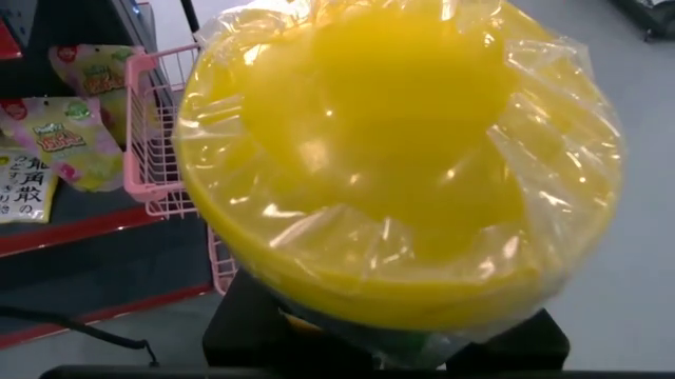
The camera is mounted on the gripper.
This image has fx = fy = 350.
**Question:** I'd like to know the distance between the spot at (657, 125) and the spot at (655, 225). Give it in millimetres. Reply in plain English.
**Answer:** Looks like 650mm.

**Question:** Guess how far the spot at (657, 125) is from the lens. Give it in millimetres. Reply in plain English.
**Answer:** 1730mm, roughly.

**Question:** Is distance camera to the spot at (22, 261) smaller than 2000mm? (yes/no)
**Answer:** yes

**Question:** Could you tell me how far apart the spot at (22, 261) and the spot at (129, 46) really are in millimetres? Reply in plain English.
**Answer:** 777mm or so.

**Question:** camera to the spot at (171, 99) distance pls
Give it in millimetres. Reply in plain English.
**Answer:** It's 757mm away.

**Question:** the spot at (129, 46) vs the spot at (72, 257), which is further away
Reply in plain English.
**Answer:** The spot at (72, 257).

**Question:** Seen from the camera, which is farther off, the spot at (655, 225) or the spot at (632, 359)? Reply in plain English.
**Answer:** My answer is the spot at (655, 225).

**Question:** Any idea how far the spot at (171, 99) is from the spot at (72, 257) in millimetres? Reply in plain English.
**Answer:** Roughly 641mm in a straight line.

